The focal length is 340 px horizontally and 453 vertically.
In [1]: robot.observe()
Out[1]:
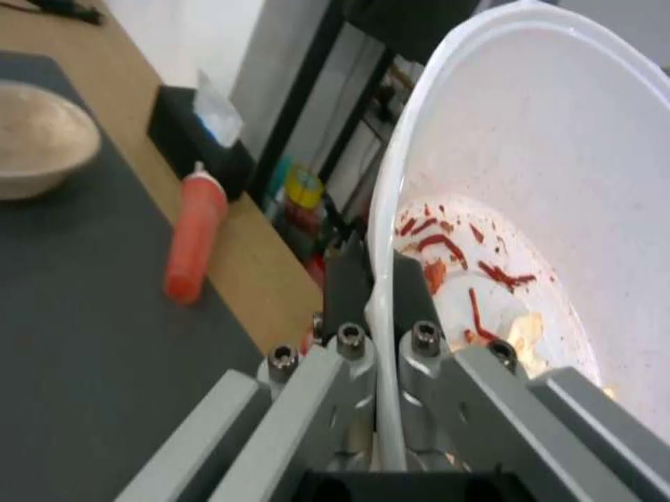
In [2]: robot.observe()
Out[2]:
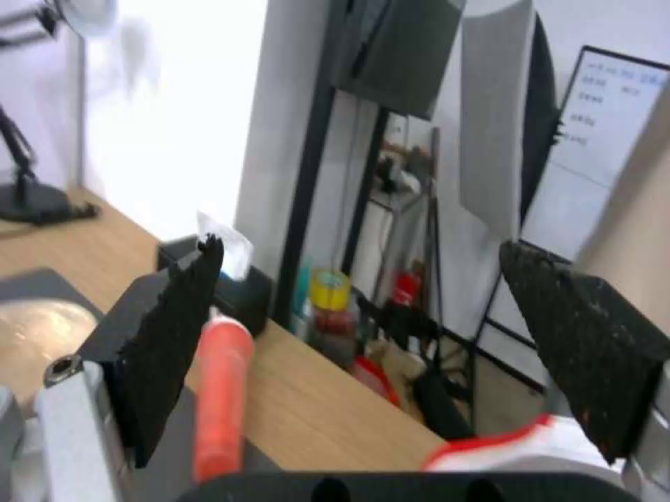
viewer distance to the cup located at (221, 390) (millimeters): 489
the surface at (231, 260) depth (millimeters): 638
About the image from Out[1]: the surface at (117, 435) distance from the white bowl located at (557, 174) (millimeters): 536
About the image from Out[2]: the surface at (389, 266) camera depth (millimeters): 2015
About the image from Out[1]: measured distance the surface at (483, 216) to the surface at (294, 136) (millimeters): 999
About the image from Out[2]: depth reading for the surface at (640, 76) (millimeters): 1742
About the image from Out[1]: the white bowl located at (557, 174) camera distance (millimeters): 226
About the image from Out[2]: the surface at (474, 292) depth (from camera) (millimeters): 2512
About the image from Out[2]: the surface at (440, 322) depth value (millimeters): 2612
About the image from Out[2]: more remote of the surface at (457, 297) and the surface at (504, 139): surface at (457, 297)
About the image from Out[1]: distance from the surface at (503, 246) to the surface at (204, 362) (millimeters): 493
